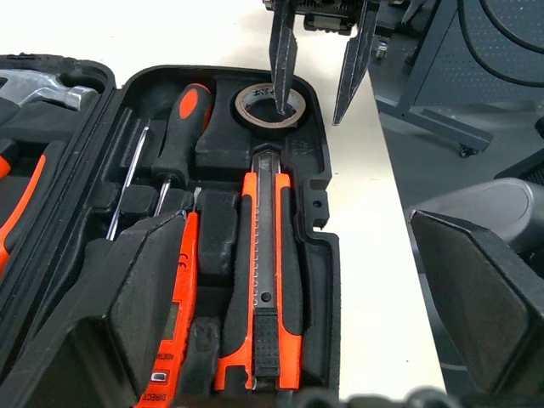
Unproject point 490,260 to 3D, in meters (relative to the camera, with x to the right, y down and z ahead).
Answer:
(0.046, 0.012, 0.069)

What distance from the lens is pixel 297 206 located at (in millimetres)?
193

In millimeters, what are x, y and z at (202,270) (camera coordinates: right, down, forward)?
(-36, 34, 175)

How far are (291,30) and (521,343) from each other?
19.8cm

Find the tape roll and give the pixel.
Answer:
[269,103]

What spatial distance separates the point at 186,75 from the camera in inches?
10.07

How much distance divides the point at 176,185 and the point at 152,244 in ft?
0.447

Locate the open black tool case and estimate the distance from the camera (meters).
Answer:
(328,255), 0.175 meters

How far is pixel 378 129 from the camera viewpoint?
0.265 meters

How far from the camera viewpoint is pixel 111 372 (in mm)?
63

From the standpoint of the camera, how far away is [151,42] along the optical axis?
1.003ft

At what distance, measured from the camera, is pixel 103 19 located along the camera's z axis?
322 millimetres

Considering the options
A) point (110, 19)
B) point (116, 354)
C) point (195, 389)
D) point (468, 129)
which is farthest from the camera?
point (468, 129)

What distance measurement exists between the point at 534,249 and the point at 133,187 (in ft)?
1.365

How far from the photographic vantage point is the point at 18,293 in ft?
0.499

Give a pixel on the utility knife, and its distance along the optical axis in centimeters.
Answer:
(264, 280), 16.8 centimeters

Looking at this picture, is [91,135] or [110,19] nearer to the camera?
[91,135]

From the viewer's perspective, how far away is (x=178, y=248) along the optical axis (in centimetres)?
9.8

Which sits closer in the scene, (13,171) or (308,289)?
(308,289)

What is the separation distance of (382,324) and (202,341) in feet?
0.309
